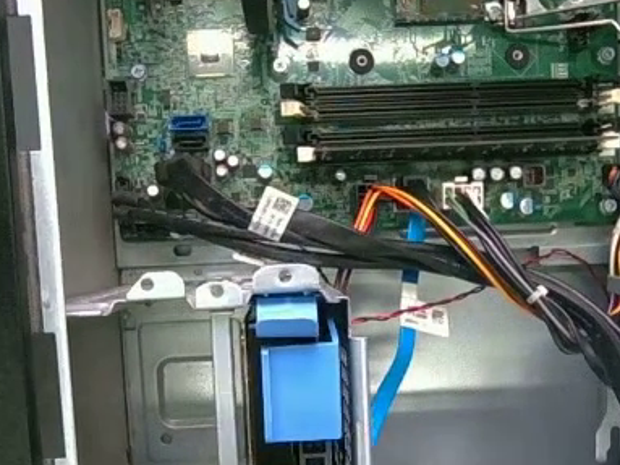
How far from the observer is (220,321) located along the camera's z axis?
171 mm

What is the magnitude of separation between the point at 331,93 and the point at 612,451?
0.671ft

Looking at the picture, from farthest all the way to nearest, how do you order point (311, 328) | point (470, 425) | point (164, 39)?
point (470, 425)
point (164, 39)
point (311, 328)

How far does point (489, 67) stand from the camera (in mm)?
316

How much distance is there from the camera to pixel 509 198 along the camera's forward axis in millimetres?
308

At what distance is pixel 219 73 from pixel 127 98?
44 mm

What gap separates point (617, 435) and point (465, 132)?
0.499 ft

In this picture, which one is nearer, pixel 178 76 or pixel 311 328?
pixel 311 328

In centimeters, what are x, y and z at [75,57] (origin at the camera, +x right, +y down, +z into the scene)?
(-9.2, -6.8, 25.5)

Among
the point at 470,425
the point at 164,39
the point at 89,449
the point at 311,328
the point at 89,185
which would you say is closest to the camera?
the point at 311,328

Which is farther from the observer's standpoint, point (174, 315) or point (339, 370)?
point (174, 315)

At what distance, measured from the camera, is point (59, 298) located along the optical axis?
0.514ft

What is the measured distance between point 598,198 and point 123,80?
0.767 feet

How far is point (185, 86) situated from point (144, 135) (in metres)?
0.03

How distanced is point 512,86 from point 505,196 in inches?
2.05

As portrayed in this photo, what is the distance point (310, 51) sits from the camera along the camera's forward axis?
1.025 feet

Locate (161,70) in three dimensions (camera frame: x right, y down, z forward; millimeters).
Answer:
(-70, -75, 308)

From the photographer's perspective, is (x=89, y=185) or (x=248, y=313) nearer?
(x=248, y=313)

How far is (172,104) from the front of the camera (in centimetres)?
30.8

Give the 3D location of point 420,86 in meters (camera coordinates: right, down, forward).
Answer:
(0.051, -0.068, 0.310)

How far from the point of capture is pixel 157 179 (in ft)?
0.91

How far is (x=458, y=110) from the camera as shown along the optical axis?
12.15 inches

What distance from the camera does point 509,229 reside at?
0.31m
